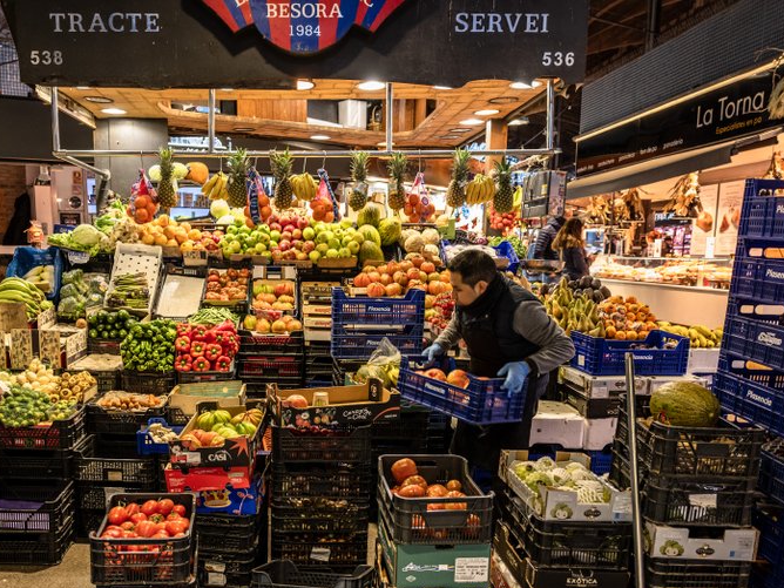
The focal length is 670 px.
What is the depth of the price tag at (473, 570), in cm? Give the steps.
Edge pixels: (454, 569), (489, 569)
Physical span ≈ 16.0 cm
Apparent span = 489 - 454 = 35 px
Depth = focal length × physical span / apparent span = 670 × 16.0 / 35 = 306.3 cm
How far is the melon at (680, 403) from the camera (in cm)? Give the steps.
Edge pixels: (649, 403), (719, 403)
Physical span ≈ 33.8 cm
Apparent span = 719 - 649 = 70 px
Depth = focal length × physical span / apparent span = 670 × 33.8 / 70 = 323.5 cm
